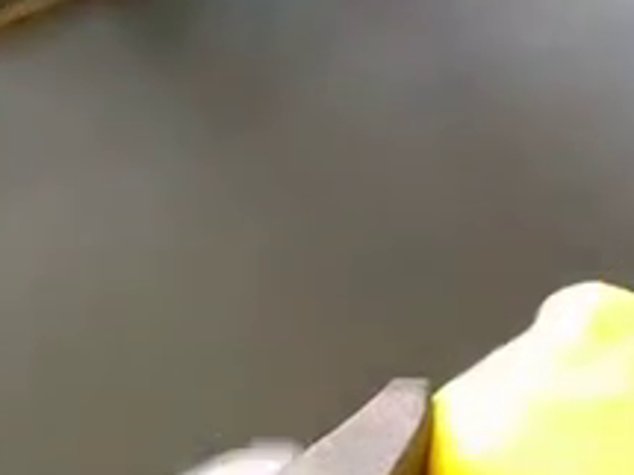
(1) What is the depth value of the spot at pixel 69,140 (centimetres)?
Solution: It's about 42.0 cm away.
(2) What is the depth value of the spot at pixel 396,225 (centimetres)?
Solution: It's about 31.4 cm away.
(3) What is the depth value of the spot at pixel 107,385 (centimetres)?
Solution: It's about 33.8 cm away.
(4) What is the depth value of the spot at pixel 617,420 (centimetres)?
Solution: It's about 8.3 cm away.
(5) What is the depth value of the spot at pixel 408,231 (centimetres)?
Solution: It's about 31.0 cm away.
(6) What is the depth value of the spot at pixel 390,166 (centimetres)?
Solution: It's about 32.9 cm away.
